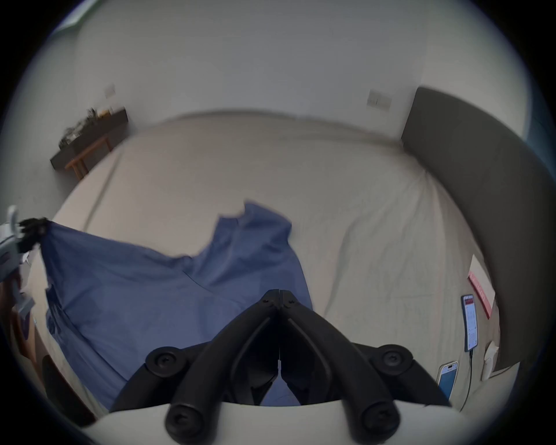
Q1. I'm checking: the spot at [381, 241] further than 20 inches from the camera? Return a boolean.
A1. False

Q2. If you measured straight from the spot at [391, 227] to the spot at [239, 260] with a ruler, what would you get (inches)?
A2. 14.4 inches.

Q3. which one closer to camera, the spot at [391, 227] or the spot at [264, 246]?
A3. The spot at [264, 246].

